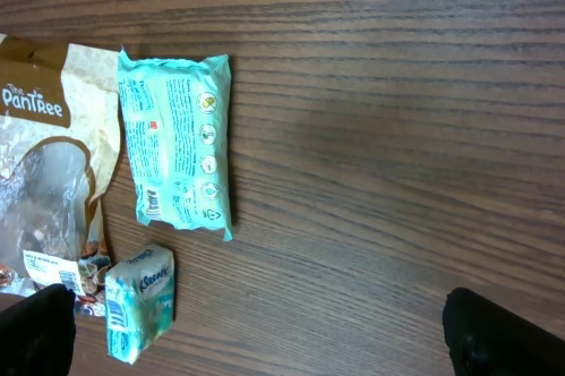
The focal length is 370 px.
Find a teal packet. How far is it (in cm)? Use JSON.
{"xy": [174, 88], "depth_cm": 22.6}
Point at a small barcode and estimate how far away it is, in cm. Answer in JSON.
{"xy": [66, 274], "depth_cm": 29.5}
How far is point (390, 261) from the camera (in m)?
0.24
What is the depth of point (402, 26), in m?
0.20
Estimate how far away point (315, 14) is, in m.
0.22
